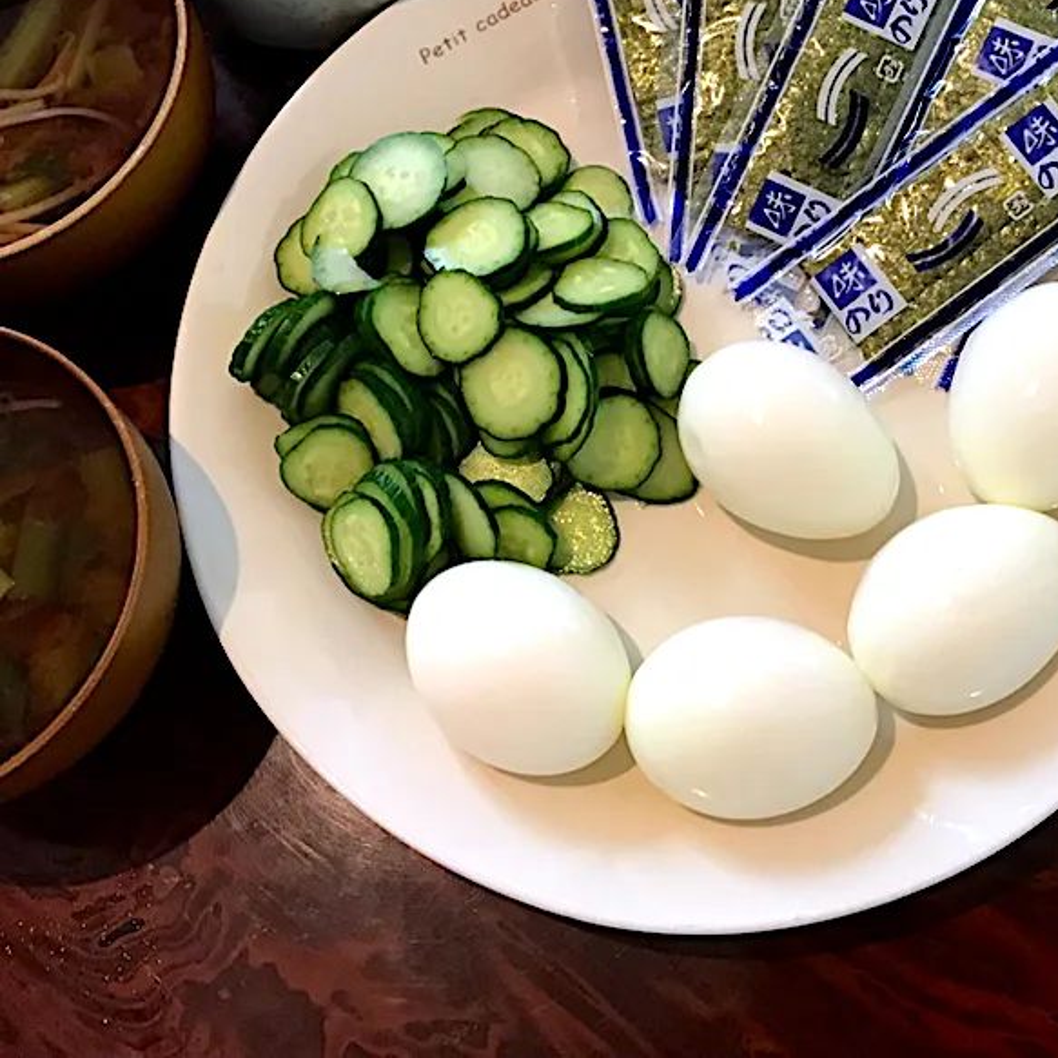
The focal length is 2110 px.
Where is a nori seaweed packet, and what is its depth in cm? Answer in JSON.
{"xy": [1006, 209], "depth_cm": 50.3}
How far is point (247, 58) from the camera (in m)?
0.537
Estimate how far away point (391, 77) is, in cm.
51.3
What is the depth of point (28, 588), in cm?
46.5
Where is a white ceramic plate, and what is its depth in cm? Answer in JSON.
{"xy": [694, 543], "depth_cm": 48.4}
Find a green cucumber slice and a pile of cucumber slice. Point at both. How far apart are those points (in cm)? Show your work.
Green cucumber slice: pixel (514, 385), depth ≈ 47.6 cm
Pile of cucumber slice: pixel (470, 356), depth ≈ 47.7 cm
Offset across the image ≈ 1.2 cm
Depth offset = 47.7 - 47.6 = 0.1 cm
Total distance = √(offset across the image² + depth offset²) = √(1.2² + 0.1²) = 1.2 cm
